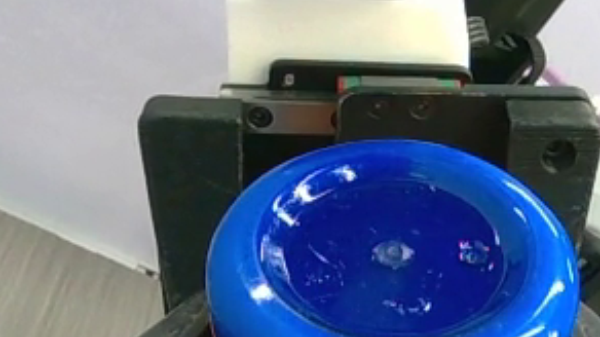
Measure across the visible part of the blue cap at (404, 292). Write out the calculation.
Real size ≈ 5.2 cm
Opposite edges: (208, 292), (578, 292)
Size in pixels = 578 − 208 = 370 px
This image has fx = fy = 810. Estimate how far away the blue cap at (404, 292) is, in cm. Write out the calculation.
Distance = focal length × real size / size in pixels = 810 × 5.2 / 370 = 11.4 cm
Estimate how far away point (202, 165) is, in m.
0.174
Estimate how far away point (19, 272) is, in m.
0.725
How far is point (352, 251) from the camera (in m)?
0.118
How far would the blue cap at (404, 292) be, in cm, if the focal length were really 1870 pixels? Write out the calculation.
Distance = focal length × real size / size in pixels = 1870 × 5.2 / 370 = 26.3 cm
